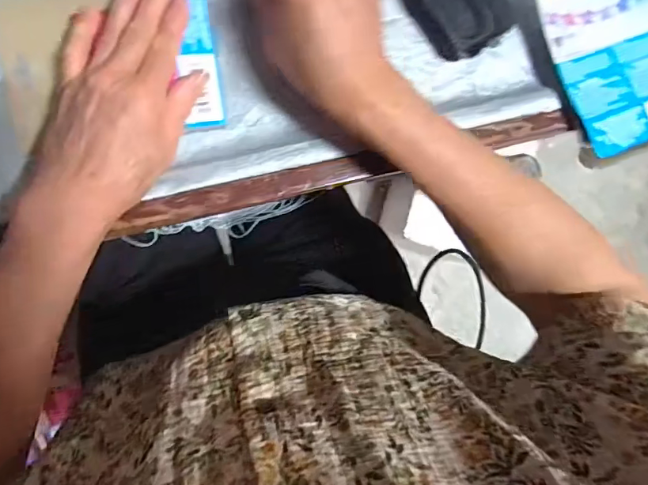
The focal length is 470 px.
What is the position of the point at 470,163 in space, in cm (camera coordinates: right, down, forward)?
(9.7, -5.4, 32.1)

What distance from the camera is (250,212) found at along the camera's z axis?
55.8 centimetres

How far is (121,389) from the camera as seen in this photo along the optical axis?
34.1 cm

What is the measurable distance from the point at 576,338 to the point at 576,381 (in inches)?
1.15

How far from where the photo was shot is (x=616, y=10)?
0.396 metres

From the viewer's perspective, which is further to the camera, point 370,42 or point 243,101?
point 243,101

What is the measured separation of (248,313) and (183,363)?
6.3 cm

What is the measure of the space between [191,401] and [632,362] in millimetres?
254

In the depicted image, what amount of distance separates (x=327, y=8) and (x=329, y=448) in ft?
0.829

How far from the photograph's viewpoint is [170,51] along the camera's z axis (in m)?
0.318

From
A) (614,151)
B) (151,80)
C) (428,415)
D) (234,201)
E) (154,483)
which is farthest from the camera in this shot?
(614,151)

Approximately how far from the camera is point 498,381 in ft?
1.083

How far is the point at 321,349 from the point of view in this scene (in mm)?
330

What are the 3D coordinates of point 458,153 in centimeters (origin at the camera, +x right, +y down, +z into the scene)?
(9.0, -6.0, 32.1)

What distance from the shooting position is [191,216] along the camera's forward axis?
1.099 ft

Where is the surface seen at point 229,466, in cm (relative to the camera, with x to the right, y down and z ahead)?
(-5.0, 11.5, 24.5)

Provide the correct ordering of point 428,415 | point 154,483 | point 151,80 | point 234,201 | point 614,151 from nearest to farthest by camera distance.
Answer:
point 154,483, point 428,415, point 151,80, point 234,201, point 614,151

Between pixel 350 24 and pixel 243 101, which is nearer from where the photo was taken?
pixel 350 24

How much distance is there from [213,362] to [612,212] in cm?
137.4

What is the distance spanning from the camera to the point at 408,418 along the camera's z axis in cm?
27.1

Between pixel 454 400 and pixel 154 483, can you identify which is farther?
pixel 454 400

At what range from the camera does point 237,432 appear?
0.267m

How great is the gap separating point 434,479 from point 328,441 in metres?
0.055
